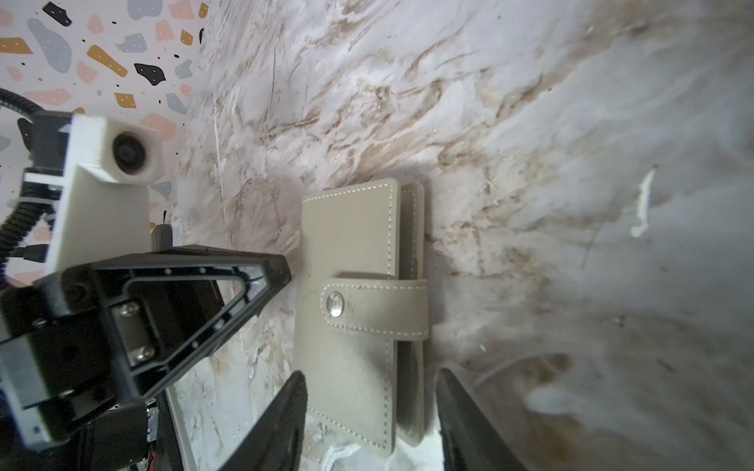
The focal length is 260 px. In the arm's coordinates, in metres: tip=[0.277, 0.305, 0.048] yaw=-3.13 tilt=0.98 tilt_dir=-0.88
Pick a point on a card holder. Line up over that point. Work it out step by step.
Card holder: pixel (346, 228)
Going straight down, the gripper lands at: (388, 377)
Gap right in the image ≈ -0.019 m
Gap up in the image ≈ 0.058 m
Image right, in the arm's axes = (cos(yaw), sin(yaw)) = (cos(-3.13), sin(-3.13)) = (-1.000, -0.012)
Image up, in the arm's axes = (-sin(yaw), cos(yaw)) = (0.012, -1.000)
Move = gap right · image right + gap up · image up = -0.019 · (-1.000, -0.012) + 0.058 · (0.012, -1.000) = (0.020, -0.058) m
New position = tip + move = (0.277, 0.305) + (0.020, -0.058) = (0.297, 0.247) m
Distance to move = √(0.020² + (-0.058)²) = 0.061 m
Already lined up (within 0.02 m)? 0.061 ≥ 0.02, so no
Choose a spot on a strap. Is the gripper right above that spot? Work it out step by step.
Strap: pixel (383, 310)
Going straight down, the gripper lands at: (388, 377)
Gap right in the image ≈ 0.001 m
Gap up in the image ≈ 0.024 m
Image right, in the arm's axes = (cos(yaw), sin(yaw)) = (cos(-3.13), sin(-3.13)) = (-1.000, -0.012)
Image up, in the arm's axes = (-sin(yaw), cos(yaw)) = (0.012, -1.000)
Move = gap right · image right + gap up · image up = 0.001 · (-1.000, -0.012) + 0.024 · (0.012, -1.000) = (-0.001, -0.024) m
New position = tip + move = (0.277, 0.305) + (-0.001, -0.024) = (0.276, 0.281) m
Distance to move = √((-0.001)² + (-0.024)²) = 0.024 m
Lined up (within 0.02 m)? 0.024 ≥ 0.02, so no
